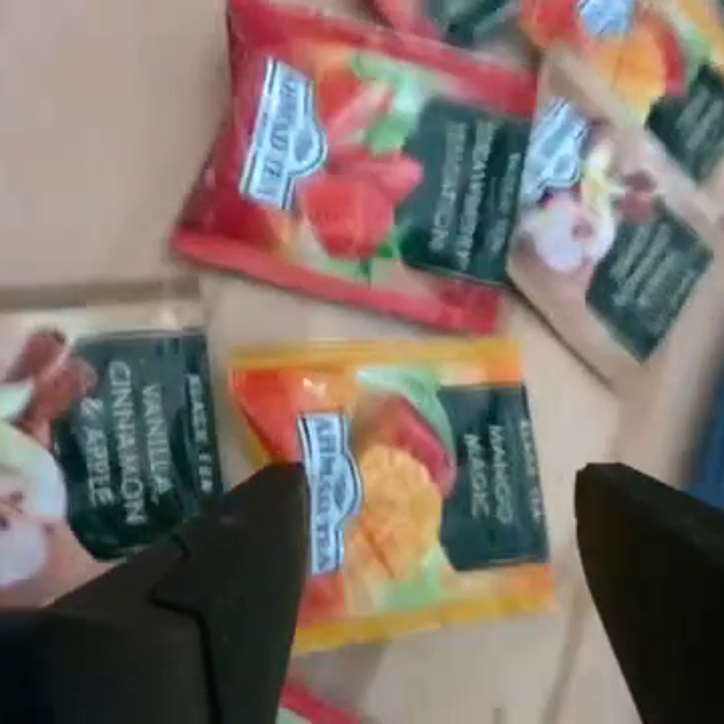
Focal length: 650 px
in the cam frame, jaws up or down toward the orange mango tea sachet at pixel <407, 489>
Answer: down
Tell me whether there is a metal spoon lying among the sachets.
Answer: No, there is no metal spoon among the sachets.
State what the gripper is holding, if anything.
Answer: Nothing, its jaws are open
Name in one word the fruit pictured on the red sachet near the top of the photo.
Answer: Strawberry
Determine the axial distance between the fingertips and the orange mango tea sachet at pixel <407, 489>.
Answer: 3.3 centimetres
